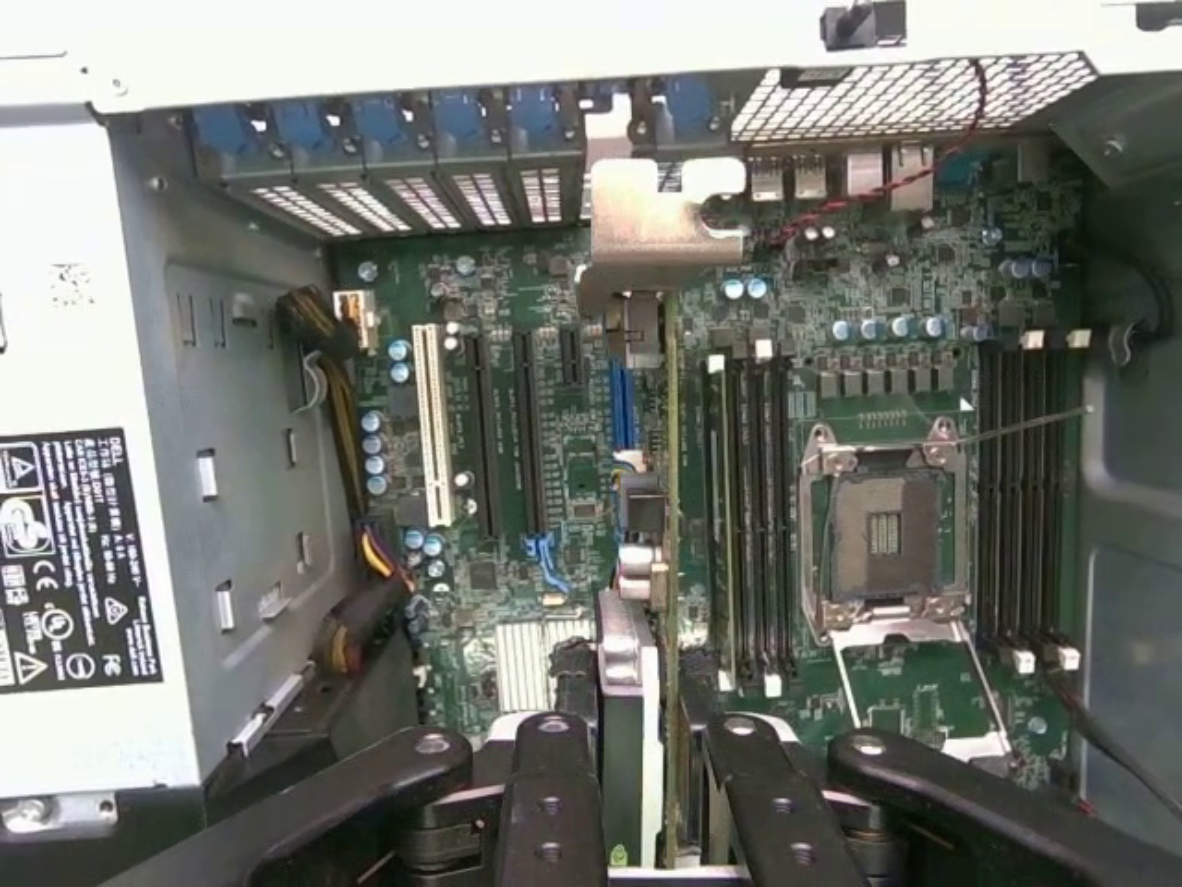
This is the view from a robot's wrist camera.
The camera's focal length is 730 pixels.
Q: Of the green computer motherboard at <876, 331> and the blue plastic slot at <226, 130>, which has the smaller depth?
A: blue plastic slot
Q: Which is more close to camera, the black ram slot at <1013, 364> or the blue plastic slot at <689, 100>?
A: blue plastic slot
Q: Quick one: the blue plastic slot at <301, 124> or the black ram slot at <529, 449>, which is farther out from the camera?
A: black ram slot
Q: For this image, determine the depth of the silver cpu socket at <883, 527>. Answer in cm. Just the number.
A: 32.8
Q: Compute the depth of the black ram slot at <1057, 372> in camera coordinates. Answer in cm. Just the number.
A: 32.0
